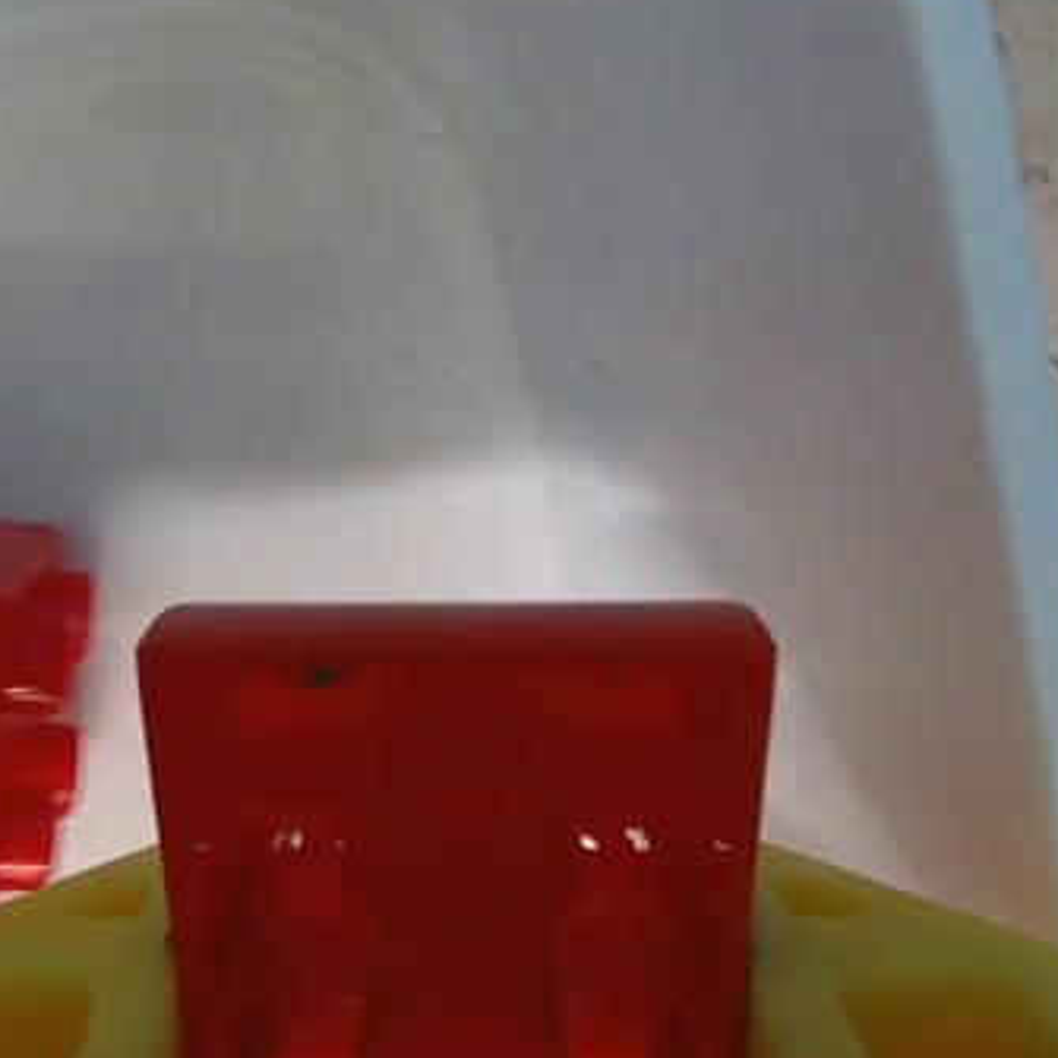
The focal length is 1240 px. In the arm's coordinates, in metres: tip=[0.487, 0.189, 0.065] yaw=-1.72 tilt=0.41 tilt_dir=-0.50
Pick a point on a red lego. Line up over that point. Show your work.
Red lego: pixel (459, 832)
Spot straight below the gripper: (465, 907)
Offset right in the picture: about -0.005 m
Offset up in the picture: about 0.017 m
Picture right, in the arm's axes = (cos(yaw), sin(yaw)) = (cos(-1.72), sin(-1.72)) = (-0.149, -0.989)
Picture up, in the arm's axes = (-sin(yaw), cos(yaw)) = (0.989, -0.149)
Move = offset right * picture right + offset up * picture up = -0.005 * (-0.149, -0.989) + 0.017 * (0.989, -0.149) = (0.018, 0.002) m
Target = tip + move = (0.487, 0.189) + (0.018, 0.002) = (0.505, 0.191) m
Length of the move = sqrt(0.018^2 + 0.002^2) = 0.018 m
Already lined up (within 0.02 m)? 0.018 < 0.02, so yes
